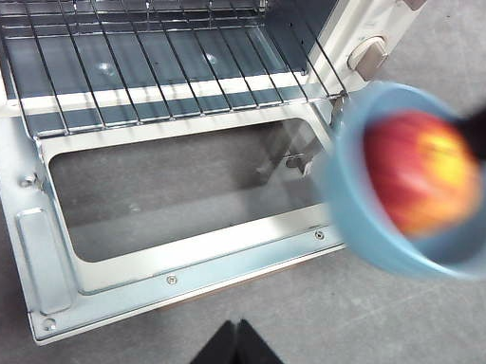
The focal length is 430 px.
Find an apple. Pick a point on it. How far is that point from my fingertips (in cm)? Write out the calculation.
Where the fingertips would meet: at (240, 331), depth ~ 12.3 cm
Apple: at (422, 166), depth ~ 23.4 cm
Ahead = object depth - fingertip depth = 23.4 - 12.3 = 11.1 cm
Right of the fingertips ~ 9.9 cm
Down from the fingertips ~ -6.3 cm
Straight-line distance = sqrt(ahead**2 + right**2 + down**2) = sqrt(11.1**2 + 9.9**2 + (-6.3)**2) = 16.2 cm
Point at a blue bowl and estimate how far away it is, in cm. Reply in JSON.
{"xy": [467, 251], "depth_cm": 25.4}
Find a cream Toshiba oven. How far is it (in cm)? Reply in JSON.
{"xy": [155, 130], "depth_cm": 34.0}
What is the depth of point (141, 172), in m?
0.37
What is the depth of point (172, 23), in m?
0.42
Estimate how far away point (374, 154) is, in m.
0.24
